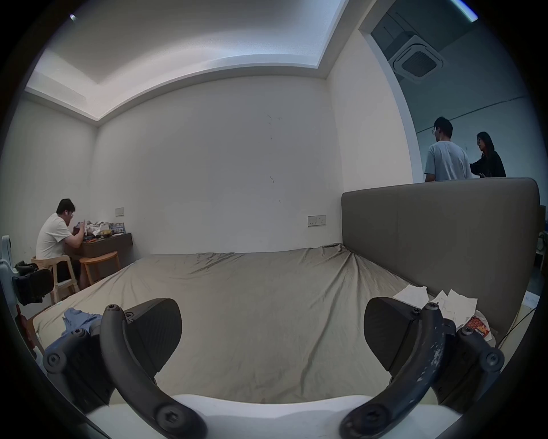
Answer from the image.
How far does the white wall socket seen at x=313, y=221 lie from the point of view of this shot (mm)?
1461
